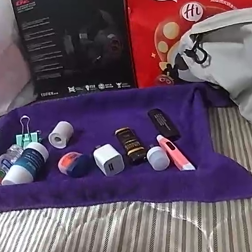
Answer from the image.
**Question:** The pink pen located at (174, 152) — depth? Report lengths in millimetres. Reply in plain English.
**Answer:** Depth: 334mm.

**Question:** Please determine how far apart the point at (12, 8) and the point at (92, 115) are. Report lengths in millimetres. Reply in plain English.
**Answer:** Roughly 268mm.

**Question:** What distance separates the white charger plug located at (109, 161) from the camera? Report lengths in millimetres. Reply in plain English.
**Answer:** Around 331mm.

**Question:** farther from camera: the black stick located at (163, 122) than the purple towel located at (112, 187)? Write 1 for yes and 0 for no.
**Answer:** 1

